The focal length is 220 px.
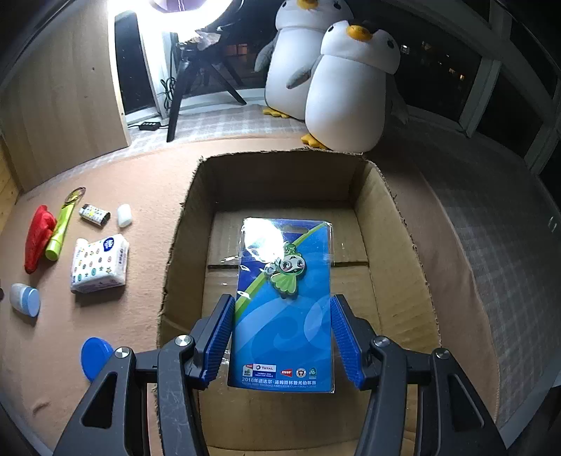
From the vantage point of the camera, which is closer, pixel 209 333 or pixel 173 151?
pixel 209 333

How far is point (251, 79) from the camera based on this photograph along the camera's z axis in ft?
1.28

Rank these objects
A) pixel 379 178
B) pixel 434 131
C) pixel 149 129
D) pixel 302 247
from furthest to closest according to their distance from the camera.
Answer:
pixel 434 131
pixel 149 129
pixel 379 178
pixel 302 247

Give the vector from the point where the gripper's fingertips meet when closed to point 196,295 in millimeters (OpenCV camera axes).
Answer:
(-71, 5, 34)

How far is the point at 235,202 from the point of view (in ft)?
0.77

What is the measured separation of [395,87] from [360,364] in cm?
31.9

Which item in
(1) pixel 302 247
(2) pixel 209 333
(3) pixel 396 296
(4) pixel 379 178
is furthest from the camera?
(4) pixel 379 178

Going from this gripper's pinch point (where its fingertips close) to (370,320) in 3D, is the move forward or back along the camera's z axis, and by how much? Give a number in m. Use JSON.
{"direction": "forward", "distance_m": 0.040}

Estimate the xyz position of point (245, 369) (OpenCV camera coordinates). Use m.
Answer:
(-0.019, 0.065, 0.098)

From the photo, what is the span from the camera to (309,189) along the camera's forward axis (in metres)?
0.23

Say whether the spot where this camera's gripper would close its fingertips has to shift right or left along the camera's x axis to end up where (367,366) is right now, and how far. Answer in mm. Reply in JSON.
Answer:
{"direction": "right", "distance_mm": 31}

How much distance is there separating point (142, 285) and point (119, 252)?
1.73 inches

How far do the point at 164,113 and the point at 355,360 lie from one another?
552mm

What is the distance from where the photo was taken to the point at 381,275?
0.580 feet

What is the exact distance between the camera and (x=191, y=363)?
68 millimetres

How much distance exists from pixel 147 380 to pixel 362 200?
22.6 centimetres

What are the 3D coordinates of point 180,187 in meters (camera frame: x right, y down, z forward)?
(-0.134, -0.074, 0.257)

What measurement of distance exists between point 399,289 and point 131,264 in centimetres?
26.2

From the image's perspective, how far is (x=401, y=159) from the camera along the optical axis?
30.9 centimetres

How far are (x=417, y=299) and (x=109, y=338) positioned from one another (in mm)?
277

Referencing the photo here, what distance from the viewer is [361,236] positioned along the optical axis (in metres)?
0.21

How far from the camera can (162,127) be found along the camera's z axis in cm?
36.8

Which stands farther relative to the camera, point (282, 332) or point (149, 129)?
point (149, 129)

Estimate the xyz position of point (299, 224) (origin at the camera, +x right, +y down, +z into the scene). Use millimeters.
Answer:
(11, -13, 140)

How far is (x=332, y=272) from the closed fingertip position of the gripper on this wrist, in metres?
0.08

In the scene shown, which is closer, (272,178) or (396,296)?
(396,296)

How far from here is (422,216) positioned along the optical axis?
24.0cm
